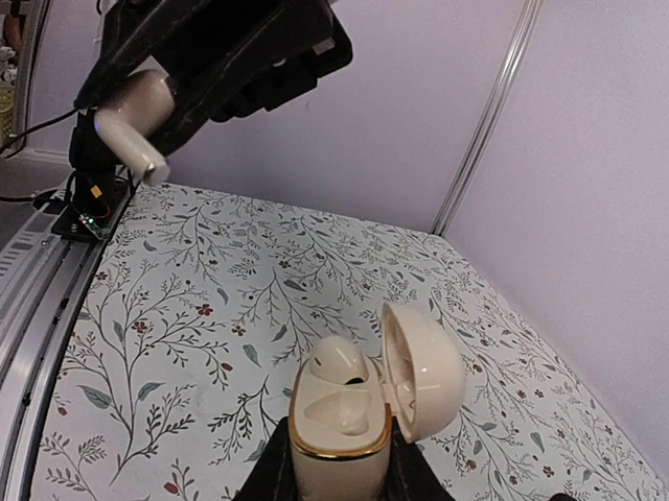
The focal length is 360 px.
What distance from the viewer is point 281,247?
1.801 ft

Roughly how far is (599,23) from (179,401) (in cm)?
95.2

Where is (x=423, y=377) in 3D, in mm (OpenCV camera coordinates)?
(19, 28, 72)

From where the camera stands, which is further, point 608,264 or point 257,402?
point 608,264

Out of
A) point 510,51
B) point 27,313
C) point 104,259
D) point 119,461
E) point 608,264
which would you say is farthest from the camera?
point 510,51

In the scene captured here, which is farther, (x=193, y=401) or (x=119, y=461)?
(x=193, y=401)

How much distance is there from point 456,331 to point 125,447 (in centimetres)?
45.0

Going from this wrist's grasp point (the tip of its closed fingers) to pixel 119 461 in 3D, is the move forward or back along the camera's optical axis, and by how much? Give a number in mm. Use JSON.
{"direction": "forward", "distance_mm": 94}

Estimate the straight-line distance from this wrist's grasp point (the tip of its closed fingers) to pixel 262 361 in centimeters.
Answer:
25.6

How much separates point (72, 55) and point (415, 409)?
76.3 centimetres

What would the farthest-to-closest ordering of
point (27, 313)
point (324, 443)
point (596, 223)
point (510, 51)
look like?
point (510, 51) → point (596, 223) → point (27, 313) → point (324, 443)

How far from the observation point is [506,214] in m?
0.732

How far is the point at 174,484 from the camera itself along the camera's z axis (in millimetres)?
192

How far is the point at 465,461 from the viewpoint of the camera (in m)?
0.289

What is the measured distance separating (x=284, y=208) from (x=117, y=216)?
325mm

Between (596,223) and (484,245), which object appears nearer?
(596,223)

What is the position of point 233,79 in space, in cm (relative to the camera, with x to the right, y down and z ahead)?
(-2.4, -4.0, 7.6)

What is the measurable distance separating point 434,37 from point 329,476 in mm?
821

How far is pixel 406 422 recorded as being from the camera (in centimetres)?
7.6

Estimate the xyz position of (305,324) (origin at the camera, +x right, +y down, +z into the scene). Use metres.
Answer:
(-0.035, 0.088, 0.407)

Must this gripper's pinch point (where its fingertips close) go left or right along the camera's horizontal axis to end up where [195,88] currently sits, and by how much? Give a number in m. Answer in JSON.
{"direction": "left", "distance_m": 0.032}

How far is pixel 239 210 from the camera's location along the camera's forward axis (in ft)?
2.017

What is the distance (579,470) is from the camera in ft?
0.980

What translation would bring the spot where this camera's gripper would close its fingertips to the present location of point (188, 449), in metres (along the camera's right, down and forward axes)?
(-0.111, 0.098, 0.128)

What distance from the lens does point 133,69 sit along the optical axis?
56 millimetres

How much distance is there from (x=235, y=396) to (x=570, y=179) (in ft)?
2.230

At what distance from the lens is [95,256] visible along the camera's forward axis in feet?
1.197
